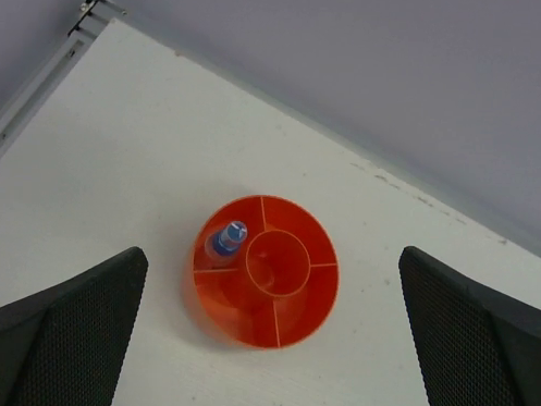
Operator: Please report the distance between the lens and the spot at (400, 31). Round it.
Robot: 45 cm from the camera.
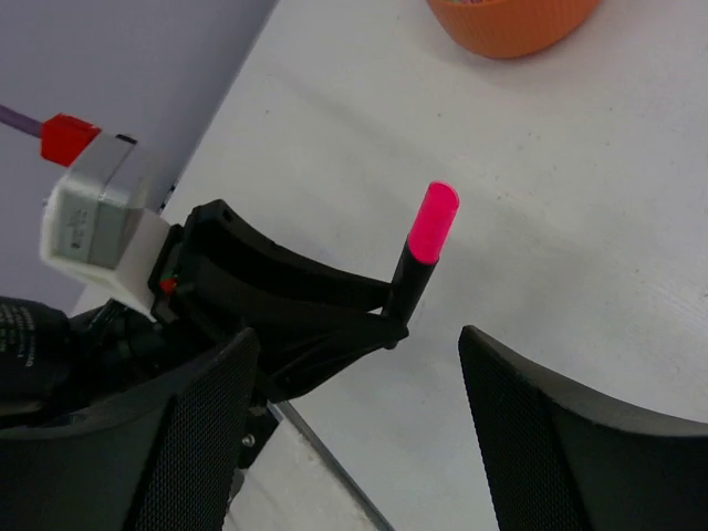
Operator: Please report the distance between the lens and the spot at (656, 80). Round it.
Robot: 32 cm from the camera.
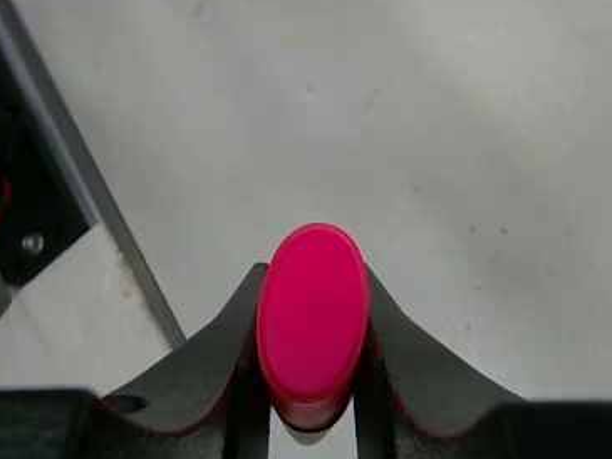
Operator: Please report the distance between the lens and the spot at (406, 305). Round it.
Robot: 35 cm from the camera.
